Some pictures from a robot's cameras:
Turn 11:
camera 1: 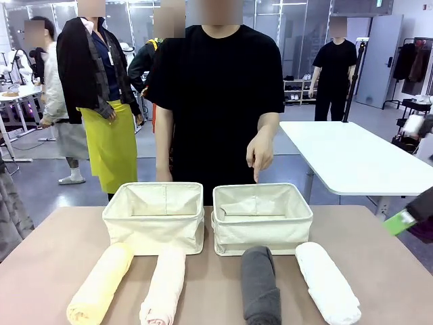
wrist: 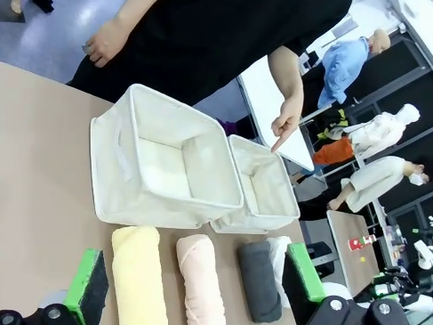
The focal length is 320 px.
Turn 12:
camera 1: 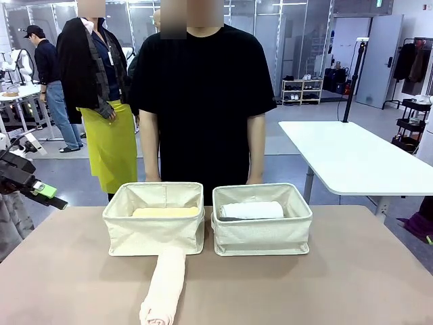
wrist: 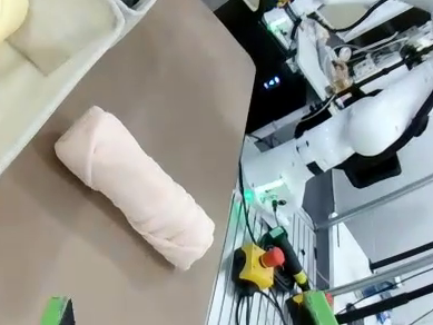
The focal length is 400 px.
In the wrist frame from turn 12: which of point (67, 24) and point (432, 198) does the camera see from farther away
point (432, 198)
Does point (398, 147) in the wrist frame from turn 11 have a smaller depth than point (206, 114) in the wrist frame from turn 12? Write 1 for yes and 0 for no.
0
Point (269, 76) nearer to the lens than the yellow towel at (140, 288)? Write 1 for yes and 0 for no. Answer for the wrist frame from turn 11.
0
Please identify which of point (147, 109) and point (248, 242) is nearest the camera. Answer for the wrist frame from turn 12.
point (147, 109)
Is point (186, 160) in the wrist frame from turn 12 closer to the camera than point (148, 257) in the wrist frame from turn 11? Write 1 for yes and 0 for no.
0
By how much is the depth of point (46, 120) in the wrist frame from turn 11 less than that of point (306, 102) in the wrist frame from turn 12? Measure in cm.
182.2 cm
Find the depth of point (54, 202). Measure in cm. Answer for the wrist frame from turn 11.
47.3 cm
